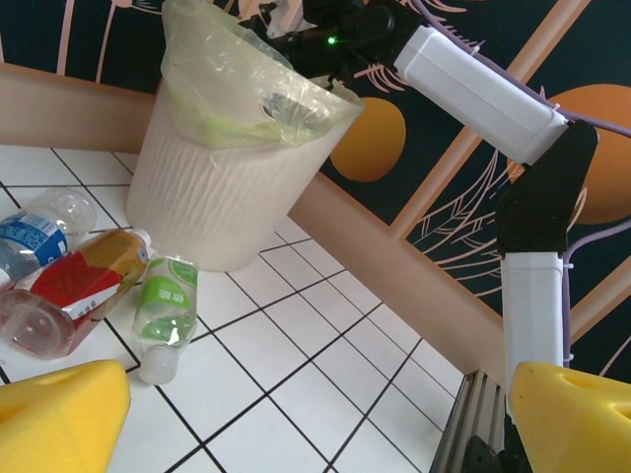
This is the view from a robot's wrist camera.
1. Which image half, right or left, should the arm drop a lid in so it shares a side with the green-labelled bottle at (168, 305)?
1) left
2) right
1
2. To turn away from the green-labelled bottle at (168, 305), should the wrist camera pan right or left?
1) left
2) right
2
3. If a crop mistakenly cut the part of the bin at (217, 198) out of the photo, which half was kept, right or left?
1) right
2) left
1
